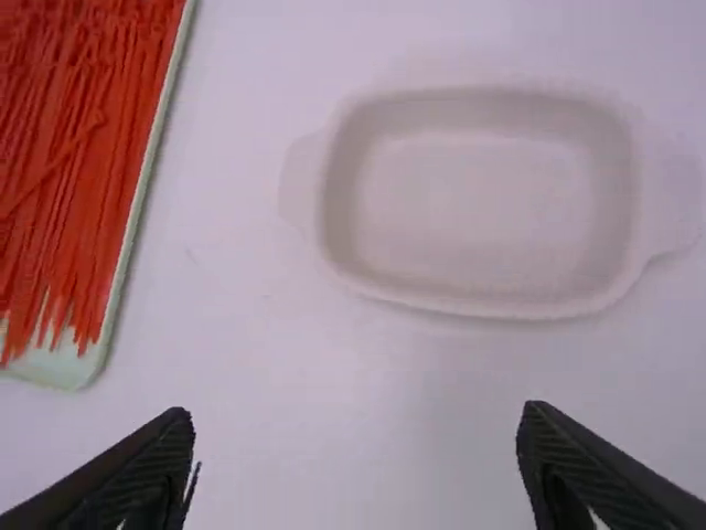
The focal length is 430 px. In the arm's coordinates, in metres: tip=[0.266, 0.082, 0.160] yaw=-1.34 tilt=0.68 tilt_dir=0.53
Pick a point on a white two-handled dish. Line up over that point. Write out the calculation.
White two-handled dish: at (485, 204)
Where the gripper would land: (429, 379)
Gap right in the picture ~ 0.043 m
Gap up in the picture ~ 0.115 m
Picture right, in the arm's axes = (cos(yaw), sin(yaw)) = (cos(-1.34), sin(-1.34)) = (0.229, -0.973)
Picture up, in the arm's axes = (-sin(yaw), cos(yaw)) = (0.973, 0.229)
Move = gap right * picture right + gap up * picture up = 0.043 * (0.229, -0.973) + 0.115 * (0.973, 0.229) = (0.122, -0.016) m
New position = tip + move = (0.266, 0.082) + (0.122, -0.016) = (0.388, 0.066) m
Distance to move = sqrt(0.122**2 + (-0.016)**2) = 0.123 m
Lined up before moving (within 0.02 m)? 0.123 >= 0.02, so no
